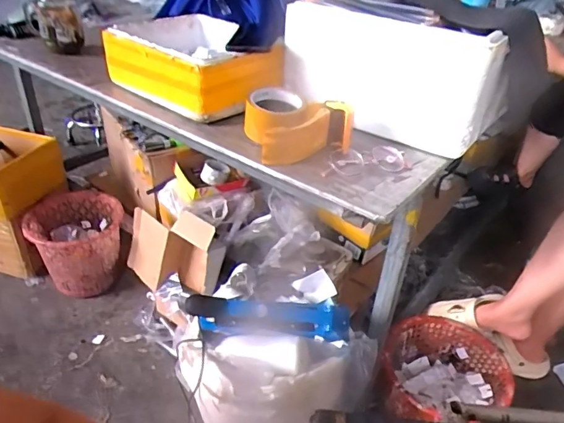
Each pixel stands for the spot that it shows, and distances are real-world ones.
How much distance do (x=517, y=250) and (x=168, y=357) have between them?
1.39 metres

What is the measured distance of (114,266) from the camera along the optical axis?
1465mm

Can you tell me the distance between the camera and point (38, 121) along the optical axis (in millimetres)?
1671

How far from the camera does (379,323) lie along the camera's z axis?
1005 millimetres

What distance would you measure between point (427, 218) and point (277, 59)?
1.33 m

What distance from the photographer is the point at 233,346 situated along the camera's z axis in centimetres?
91.9

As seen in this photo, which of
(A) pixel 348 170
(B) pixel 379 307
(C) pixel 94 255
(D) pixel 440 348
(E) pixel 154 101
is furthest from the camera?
(C) pixel 94 255

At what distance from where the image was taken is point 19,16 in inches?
40.41

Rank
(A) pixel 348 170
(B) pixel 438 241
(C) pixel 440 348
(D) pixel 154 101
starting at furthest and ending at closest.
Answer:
(B) pixel 438 241 > (C) pixel 440 348 > (D) pixel 154 101 > (A) pixel 348 170

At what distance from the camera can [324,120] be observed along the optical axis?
691 millimetres

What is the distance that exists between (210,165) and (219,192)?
10.5cm

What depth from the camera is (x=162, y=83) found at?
2.492 feet

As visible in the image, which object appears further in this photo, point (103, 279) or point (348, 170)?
point (103, 279)

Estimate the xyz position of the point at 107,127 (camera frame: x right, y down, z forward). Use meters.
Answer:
(-0.599, -0.290, 1.599)

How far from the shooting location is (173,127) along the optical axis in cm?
75.5

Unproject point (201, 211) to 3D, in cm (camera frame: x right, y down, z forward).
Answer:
(-23.2, 0.1, 134.8)

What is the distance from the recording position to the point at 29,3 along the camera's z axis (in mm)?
978

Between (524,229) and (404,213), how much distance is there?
1261 mm

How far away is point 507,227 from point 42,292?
1733 millimetres

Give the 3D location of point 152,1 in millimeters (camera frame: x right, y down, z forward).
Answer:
(-363, -588, 1301)

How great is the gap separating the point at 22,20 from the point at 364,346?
3.326 ft

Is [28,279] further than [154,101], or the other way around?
[28,279]
